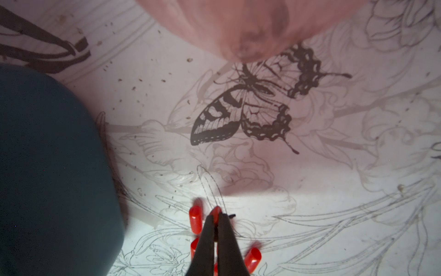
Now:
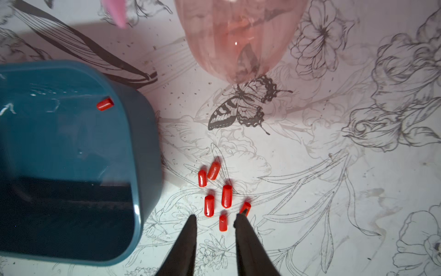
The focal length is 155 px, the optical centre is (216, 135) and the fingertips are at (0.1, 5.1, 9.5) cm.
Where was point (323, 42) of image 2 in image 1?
out of view
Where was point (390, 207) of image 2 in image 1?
out of view
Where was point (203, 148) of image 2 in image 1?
[185, 174]
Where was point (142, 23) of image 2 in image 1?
out of view
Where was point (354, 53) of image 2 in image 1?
out of view
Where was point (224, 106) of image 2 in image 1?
[218, 104]
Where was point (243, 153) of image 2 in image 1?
[250, 181]
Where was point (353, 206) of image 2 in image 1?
[419, 257]
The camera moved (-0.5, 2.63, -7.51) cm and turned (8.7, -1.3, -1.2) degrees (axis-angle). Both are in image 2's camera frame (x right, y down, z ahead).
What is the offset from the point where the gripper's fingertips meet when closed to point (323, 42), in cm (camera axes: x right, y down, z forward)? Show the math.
Same point in image 1: out of view, so can't triangulate
Depth ≈ 14.6 cm
Right of the camera ≈ 10.1 cm
Down from the camera ≈ -8.1 cm
From the fingertips = (right, down, depth) - fingertips = (10.1, -8.1, 14.6) - (0.1, 5.1, 9.5) = (10.0, -13.2, 5.1) cm
Between the fingers? no
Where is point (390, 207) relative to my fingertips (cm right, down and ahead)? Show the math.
Same point in image 1: out of view, so can't triangulate
Depth ≈ 16.1 cm
Right of the camera ≈ 18.1 cm
Down from the camera ≈ 7.0 cm
From the fingertips = (right, down, depth) - fingertips = (18.1, 7.0, 16.1) - (0.1, 5.1, 9.5) = (18.0, 1.9, 6.6) cm
Between the fingers? no
